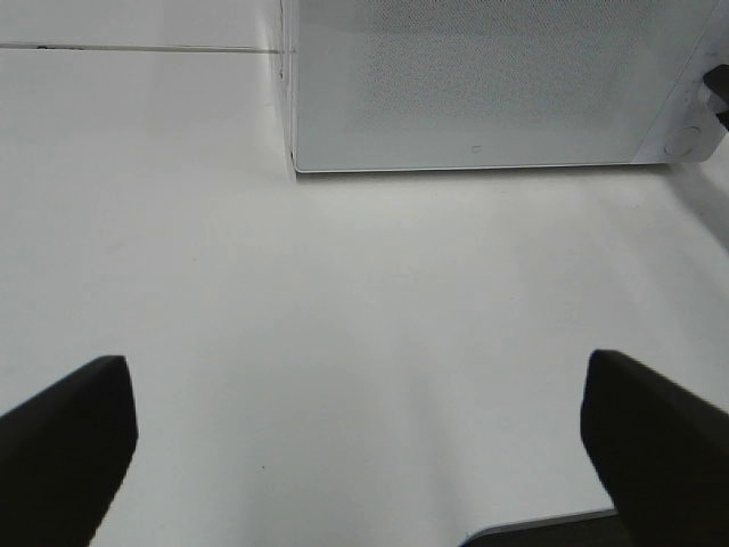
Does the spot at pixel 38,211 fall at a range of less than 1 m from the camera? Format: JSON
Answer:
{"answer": true}
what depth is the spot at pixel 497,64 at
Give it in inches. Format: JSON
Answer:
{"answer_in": 17.8}
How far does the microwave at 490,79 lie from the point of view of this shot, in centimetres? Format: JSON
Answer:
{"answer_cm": 46.2}
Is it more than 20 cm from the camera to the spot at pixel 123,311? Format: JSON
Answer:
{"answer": true}
